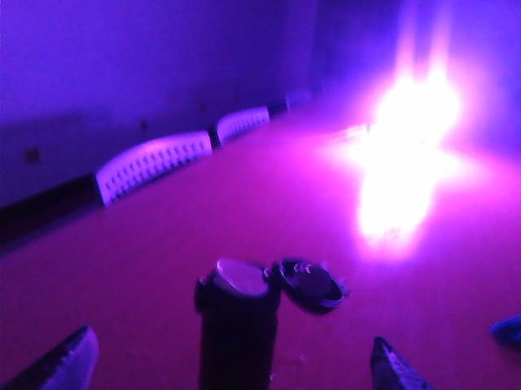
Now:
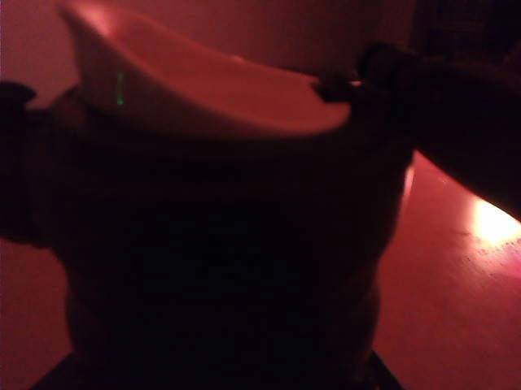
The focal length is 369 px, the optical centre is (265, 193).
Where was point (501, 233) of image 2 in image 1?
[365, 228]
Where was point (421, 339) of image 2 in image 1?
hidden
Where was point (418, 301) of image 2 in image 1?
hidden
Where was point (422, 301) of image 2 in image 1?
hidden
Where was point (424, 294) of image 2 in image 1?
hidden
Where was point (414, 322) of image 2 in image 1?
hidden
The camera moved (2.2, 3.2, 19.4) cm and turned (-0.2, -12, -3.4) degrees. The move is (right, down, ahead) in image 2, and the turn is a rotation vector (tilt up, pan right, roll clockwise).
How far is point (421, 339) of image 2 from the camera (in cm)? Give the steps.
Match in image 1: hidden, so can't triangulate
Estimated depth: about 38.0 cm
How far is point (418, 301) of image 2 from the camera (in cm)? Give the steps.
Match in image 1: hidden, so can't triangulate
Estimated depth: about 43.4 cm
